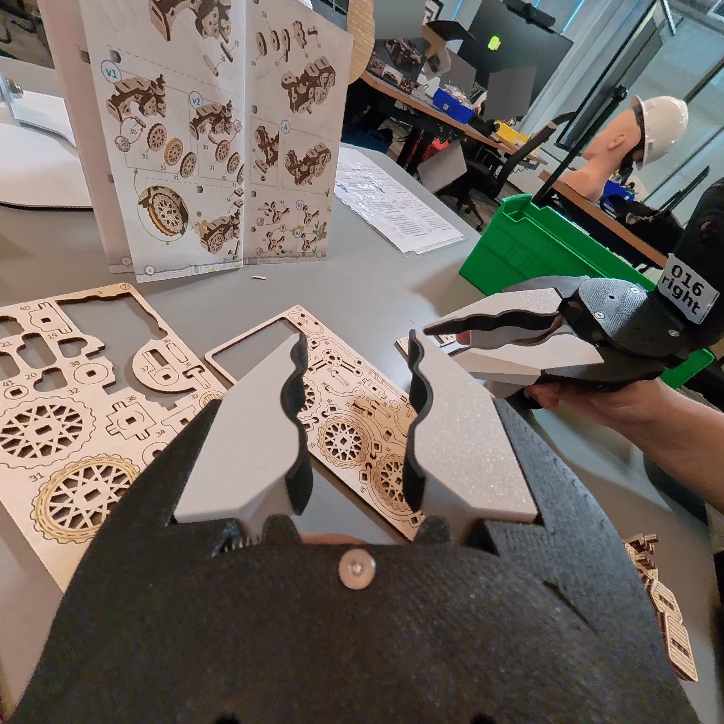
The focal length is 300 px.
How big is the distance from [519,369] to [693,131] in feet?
24.28

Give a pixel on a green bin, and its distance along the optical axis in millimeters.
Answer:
(548, 250), 357 millimeters

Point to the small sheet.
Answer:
[352,411]

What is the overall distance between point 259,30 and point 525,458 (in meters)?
0.27

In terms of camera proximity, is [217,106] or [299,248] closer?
[217,106]

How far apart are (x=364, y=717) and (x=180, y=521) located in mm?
45

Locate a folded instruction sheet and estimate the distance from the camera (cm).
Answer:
[219, 157], 19.3 cm

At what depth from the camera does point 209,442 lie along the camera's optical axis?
0.255ft

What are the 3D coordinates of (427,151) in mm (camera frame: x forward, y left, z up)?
(3145, -677, 2177)

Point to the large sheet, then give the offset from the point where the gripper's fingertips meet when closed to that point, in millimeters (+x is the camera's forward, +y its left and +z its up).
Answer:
[59, 391], offset (-14, 139, -28)

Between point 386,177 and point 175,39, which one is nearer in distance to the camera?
point 175,39

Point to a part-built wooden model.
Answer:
[662,607]

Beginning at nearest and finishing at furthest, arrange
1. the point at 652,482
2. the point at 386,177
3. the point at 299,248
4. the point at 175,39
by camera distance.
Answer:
the point at 175,39, the point at 299,248, the point at 652,482, the point at 386,177

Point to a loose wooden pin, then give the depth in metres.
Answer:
(258, 277), 0.249 metres

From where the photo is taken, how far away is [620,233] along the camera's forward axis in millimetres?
1270

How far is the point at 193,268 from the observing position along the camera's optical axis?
0.21 metres

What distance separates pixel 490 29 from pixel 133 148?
270.69 inches

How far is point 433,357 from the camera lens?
0.367ft

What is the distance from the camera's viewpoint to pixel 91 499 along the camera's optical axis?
0.12m

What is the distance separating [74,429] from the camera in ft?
0.44

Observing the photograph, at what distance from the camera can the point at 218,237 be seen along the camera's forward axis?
218 millimetres

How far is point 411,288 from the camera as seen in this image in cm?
34.9

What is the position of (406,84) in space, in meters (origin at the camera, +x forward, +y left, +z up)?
(1.989, -0.290, 1.819)
